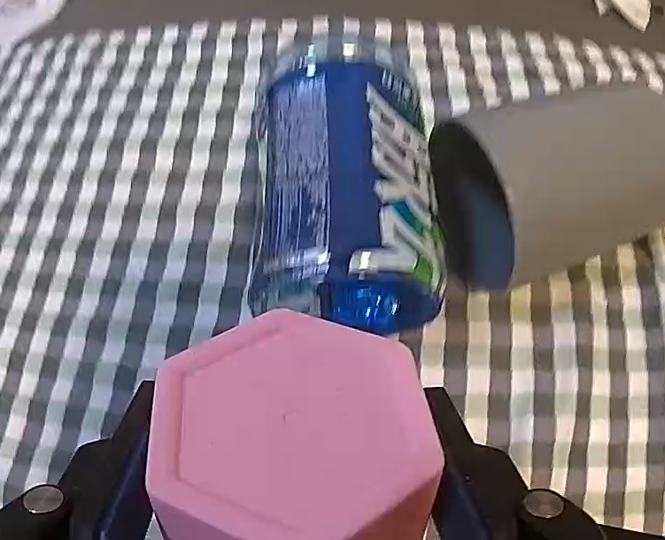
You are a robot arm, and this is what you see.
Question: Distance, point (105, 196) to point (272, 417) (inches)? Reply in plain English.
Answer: The actual distance between point (105, 196) and point (272, 417) is close to 8.2 inches.

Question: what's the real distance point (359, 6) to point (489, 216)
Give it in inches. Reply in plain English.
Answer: Going straight from point (359, 6) to point (489, 216) covers 20.0 inches.

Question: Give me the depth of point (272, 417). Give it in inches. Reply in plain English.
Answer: The z-distance from the camera to point (272, 417) is 3.5 inches.

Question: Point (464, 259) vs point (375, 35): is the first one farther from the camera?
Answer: no

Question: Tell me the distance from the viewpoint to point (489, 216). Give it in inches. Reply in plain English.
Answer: The scene depth at point (489, 216) is 9.1 inches.

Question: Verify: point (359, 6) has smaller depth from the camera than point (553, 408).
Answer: no

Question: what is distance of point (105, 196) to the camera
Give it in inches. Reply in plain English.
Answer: Seen from the camera, point (105, 196) lies at a depth of 10.1 inches.

